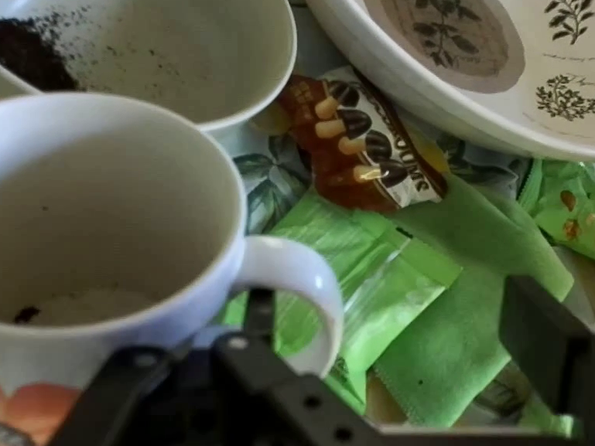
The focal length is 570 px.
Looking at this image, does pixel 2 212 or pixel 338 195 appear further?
pixel 338 195

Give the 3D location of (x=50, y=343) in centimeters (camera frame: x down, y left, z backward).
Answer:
(2.3, 4.7, -10.6)

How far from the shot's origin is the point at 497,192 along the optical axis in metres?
0.351

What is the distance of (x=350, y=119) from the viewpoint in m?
0.311

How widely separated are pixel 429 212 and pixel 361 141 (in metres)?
0.053

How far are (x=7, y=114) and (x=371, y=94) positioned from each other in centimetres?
23.3

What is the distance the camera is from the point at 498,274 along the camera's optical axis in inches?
11.15

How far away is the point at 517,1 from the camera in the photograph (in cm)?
47.8

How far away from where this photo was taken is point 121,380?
0.344 ft

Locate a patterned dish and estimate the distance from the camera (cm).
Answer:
(573, 74), 44.4 cm

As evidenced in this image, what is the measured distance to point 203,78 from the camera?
0.291 meters

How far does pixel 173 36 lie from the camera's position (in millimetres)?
298

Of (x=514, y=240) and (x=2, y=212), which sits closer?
(x=2, y=212)

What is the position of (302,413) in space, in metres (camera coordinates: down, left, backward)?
(0.031, -0.001, -0.090)

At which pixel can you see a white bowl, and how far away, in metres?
(194, 59), 0.296 metres

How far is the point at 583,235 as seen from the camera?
36.3 cm

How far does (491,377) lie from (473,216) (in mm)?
87

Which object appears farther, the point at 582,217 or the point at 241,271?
the point at 582,217
